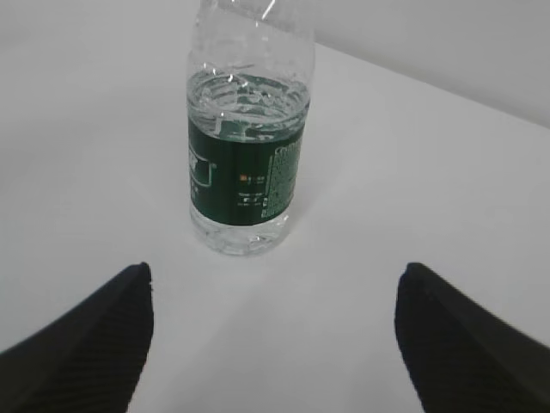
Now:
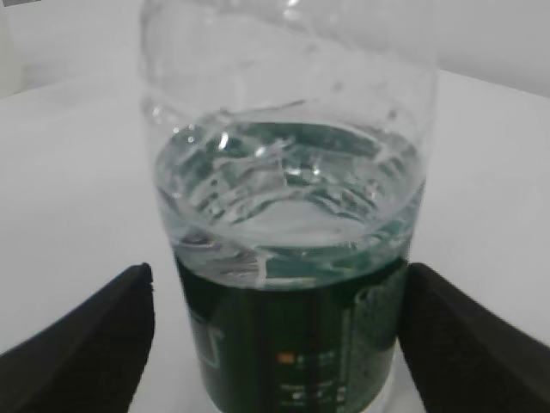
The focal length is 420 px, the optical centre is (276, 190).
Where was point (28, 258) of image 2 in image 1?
[16, 169]
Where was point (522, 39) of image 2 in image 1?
[357, 22]
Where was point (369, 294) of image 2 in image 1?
[280, 150]
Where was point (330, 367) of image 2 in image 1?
[261, 185]
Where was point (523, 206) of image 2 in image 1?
[352, 133]
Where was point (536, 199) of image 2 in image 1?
[359, 129]
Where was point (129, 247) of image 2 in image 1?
[96, 160]
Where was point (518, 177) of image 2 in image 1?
[350, 116]
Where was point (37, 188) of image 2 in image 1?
out of view
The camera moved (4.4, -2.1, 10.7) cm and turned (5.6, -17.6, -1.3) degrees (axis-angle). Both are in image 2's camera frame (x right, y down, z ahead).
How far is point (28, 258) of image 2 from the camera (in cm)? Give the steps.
Same point in image 1: (16, 169)
Lens distortion: small
Corrected for the turn = (16, 169) rotated by (-5.6, 17.6, 1.3) degrees = (170, 207)
Disparity in x = 170 - 28 = 142 px
Pixels from centre = 170 - 276 = -106 px
Depth = (focal length × move right - pixels from centre × move ahead) / disparity = (420 × 4.4 - (-106) × 10.7) / 142 = (1848 - (-1134.2)) / 142 = 2982.2 / 142 = 21.0 cm
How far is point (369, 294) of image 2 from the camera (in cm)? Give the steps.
Same point in image 1: (280, 150)
Lens distortion: small
Corrected for the turn = (280, 150) rotated by (-5.6, 17.6, 1.3) degrees = (414, 192)
Disparity in y = 192 - 294 = -102 px
Pixels from centre = 192 - 190 = 2 px
Depth = (focal length × move down - pixels from centre × move ahead) / disparity = (420 × (-2.1) - 2 × 10.7) / (-102) = (-882 - 21.4) / (-102) = -903.4 / (-102) = 8.9 cm
